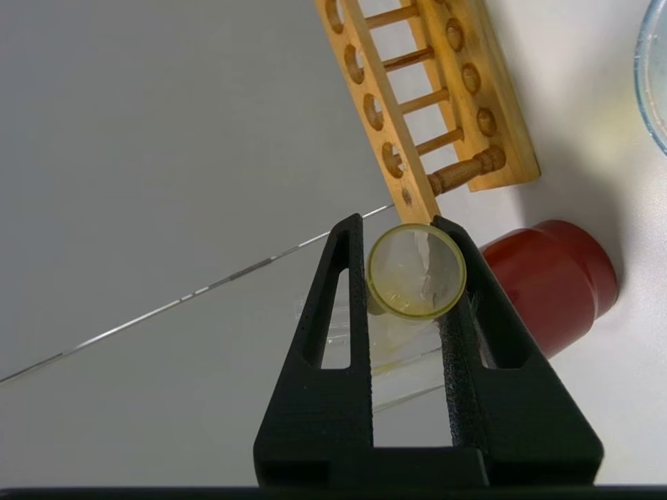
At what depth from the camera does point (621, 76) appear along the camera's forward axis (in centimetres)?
20.3

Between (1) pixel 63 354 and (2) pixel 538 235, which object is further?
(1) pixel 63 354

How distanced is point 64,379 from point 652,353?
17.87 inches

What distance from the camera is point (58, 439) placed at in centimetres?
40.6

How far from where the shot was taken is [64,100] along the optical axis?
39.3 cm

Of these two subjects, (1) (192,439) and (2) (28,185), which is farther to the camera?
(1) (192,439)

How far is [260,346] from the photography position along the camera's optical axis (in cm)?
45.3

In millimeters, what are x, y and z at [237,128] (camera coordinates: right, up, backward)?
(-92, 116, -435)

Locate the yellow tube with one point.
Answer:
(417,273)

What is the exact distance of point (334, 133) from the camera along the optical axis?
1.518 feet

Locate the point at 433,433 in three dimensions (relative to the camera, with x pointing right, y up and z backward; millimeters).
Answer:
(116, -213, -515)

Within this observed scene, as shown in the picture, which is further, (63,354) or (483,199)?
(63,354)

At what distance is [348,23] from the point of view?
0.791ft

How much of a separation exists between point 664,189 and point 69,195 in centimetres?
43.4

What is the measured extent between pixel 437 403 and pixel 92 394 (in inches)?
13.94

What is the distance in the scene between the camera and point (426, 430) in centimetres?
51.2

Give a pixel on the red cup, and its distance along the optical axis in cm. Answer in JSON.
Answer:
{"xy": [549, 284], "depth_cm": 24.1}

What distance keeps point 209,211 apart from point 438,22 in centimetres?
26.2

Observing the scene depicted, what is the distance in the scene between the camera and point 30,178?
39.0 cm
